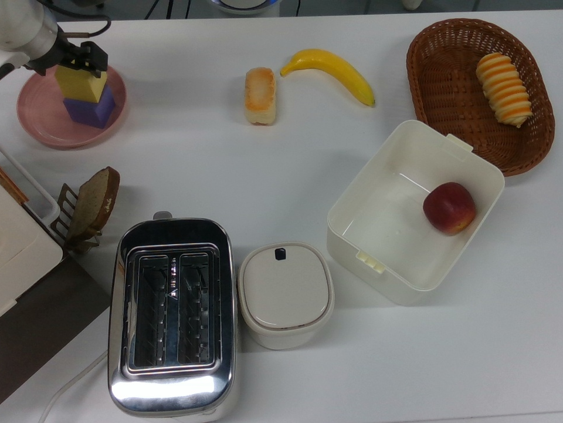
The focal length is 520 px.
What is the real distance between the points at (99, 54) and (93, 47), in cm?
2.1
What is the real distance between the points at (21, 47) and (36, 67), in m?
0.092
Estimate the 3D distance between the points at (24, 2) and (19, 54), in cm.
8.6
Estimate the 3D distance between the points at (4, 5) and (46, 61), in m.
0.157
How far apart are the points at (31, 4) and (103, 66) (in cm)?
18.6
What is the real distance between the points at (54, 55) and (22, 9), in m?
0.129
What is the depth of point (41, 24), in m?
0.670
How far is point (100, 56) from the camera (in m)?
0.813
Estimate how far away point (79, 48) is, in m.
0.787
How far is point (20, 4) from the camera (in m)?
0.613
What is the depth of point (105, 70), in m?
0.836
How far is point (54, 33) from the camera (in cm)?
70.7
